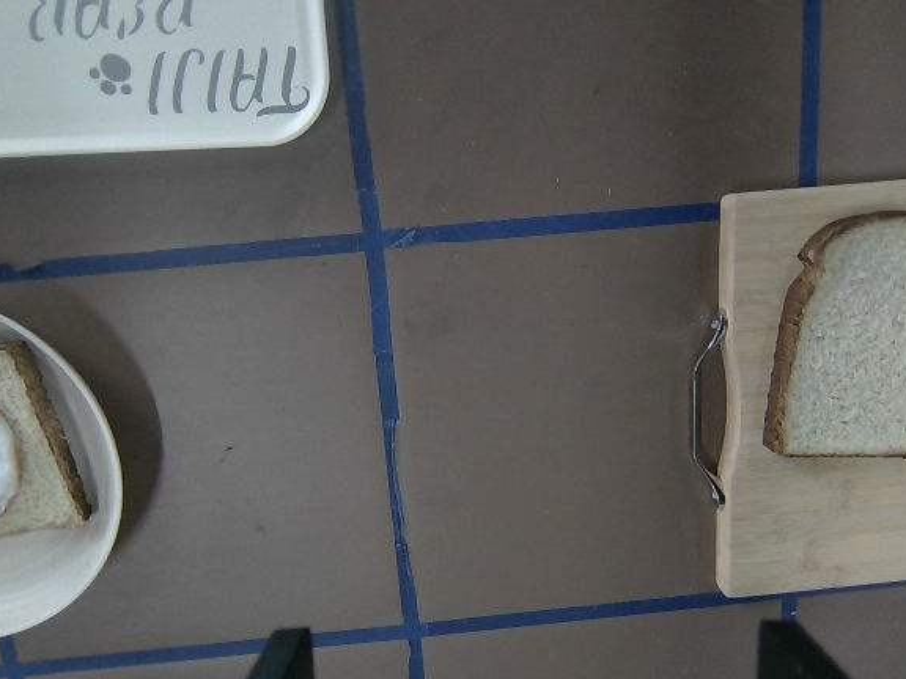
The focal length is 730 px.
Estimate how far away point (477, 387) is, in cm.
41.3
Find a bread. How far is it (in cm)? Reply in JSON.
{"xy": [876, 329], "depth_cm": 39.0}
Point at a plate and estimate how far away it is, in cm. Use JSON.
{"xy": [27, 577], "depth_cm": 41.8}
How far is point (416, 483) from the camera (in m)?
0.426
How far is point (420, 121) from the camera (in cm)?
37.6
